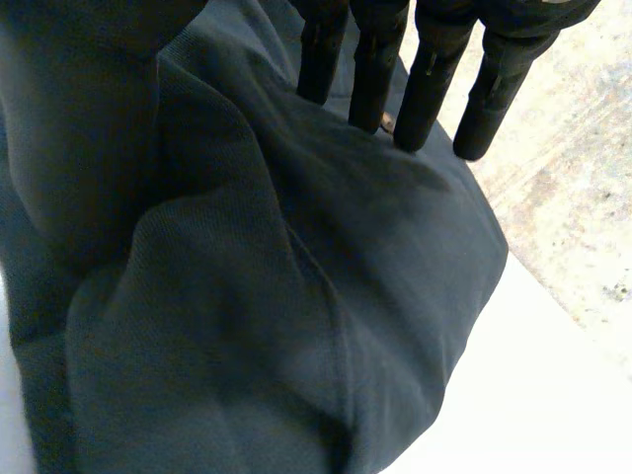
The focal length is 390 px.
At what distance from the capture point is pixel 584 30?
1.908 feet

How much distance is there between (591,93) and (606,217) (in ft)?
0.61

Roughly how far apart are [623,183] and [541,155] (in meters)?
0.11

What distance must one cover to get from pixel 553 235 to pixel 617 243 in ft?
0.26

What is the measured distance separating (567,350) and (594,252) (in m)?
0.24

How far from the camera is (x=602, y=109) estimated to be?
562 mm

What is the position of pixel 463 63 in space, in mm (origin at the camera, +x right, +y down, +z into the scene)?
(269, -304, 689)

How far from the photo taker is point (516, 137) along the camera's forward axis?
631 mm

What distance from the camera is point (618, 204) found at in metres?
0.54

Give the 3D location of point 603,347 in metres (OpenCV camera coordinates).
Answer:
(0.411, 0.160, 0.544)

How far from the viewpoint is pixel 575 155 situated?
579 millimetres

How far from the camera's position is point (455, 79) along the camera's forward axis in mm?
696

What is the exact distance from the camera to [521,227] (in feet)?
2.03

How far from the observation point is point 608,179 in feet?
1.81

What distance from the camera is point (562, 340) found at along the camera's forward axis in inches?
16.02

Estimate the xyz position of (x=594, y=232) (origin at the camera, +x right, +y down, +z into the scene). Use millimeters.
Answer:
(410, -2, 559)

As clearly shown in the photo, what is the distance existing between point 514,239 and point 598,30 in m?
0.33

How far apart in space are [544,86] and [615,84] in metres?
0.09
